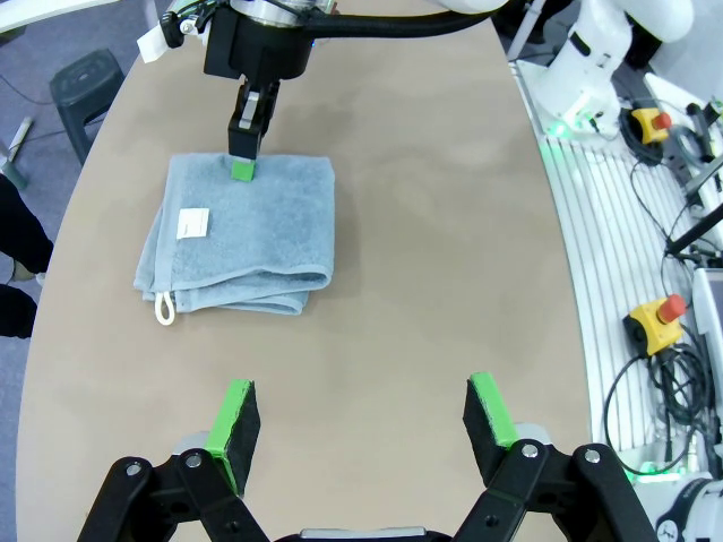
(1) From the camera, how far is pixel (161,414)? I need it in centimeters.
Solution: 33 centimeters.
(2) From the camera, how far is the pale blue-grey towel at (243,231)? I need it in centimeters.
Solution: 40 centimeters.
(3) From the camera, how far is pixel (181,332)? I need it in centimeters.
Solution: 36 centimeters.
